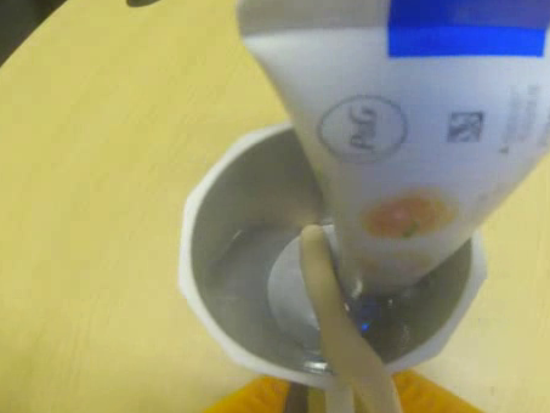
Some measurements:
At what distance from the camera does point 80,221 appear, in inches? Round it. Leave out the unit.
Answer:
10
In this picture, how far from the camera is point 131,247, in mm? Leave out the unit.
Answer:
229
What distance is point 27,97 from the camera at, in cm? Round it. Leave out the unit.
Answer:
32
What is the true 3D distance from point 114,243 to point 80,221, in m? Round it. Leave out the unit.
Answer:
0.04
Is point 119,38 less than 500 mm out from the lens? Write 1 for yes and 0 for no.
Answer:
1
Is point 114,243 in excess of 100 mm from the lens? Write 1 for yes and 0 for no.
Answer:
1
